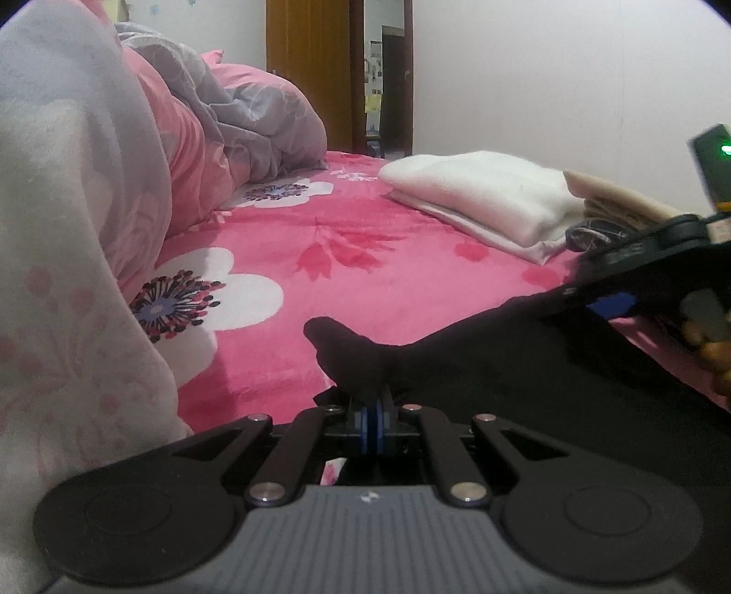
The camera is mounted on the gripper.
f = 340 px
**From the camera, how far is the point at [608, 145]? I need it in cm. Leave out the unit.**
87.3

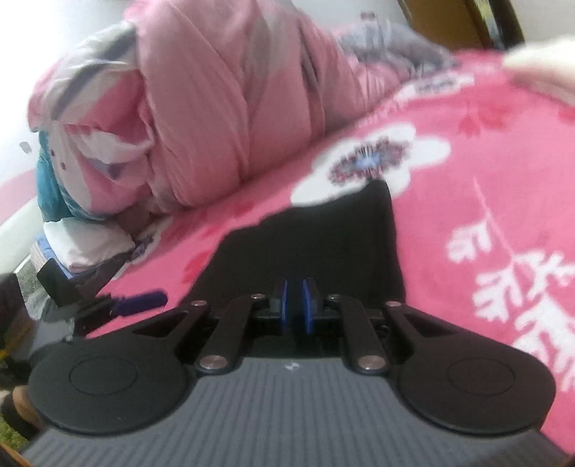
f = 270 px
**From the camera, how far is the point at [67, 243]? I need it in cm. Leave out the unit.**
52.9

